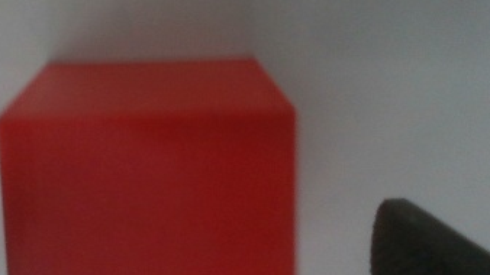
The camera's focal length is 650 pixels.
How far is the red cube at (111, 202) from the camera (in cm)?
12.0
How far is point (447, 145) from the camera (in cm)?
15.6
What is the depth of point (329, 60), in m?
0.152
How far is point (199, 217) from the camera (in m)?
0.116
